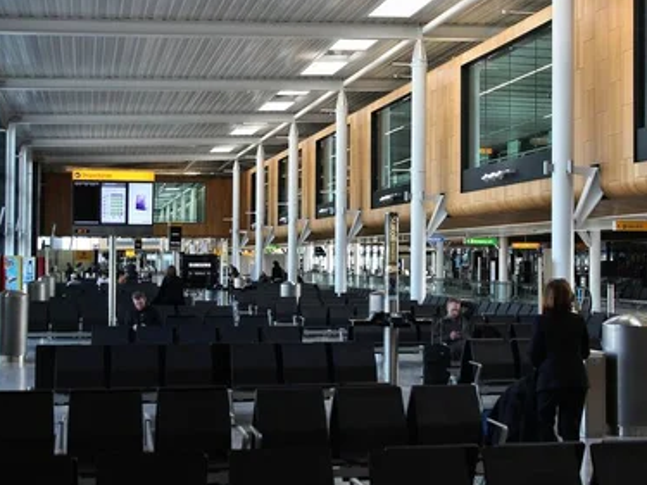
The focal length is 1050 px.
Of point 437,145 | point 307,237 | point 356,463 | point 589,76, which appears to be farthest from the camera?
point 307,237

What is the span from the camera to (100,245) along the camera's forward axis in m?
66.9

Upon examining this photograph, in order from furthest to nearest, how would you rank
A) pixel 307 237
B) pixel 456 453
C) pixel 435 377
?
pixel 307 237 → pixel 435 377 → pixel 456 453

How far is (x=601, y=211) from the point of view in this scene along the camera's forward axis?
23157 mm

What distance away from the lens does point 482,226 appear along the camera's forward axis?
31814mm

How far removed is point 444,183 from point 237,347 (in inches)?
754

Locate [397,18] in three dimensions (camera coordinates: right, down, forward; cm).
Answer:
(180, -544, 2549)

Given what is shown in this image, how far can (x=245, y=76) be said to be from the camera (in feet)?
111

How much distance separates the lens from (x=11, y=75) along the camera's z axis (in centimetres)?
3365

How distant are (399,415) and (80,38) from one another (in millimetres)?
23075

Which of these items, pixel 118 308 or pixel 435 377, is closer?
pixel 435 377

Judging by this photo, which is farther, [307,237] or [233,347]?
[307,237]

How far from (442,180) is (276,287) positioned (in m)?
7.68

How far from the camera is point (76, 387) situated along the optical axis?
33.0ft

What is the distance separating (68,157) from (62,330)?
44541mm

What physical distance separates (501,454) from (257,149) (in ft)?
163

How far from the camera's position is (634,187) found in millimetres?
18596

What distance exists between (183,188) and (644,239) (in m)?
38.6

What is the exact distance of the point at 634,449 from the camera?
211 inches

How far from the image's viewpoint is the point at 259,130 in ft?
158

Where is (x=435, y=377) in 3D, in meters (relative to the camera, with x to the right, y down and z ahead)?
(1.10, 1.32, 10.35)

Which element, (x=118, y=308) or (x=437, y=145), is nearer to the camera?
(x=118, y=308)

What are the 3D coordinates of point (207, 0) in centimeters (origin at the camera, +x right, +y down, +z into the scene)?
(-259, -541, 2354)
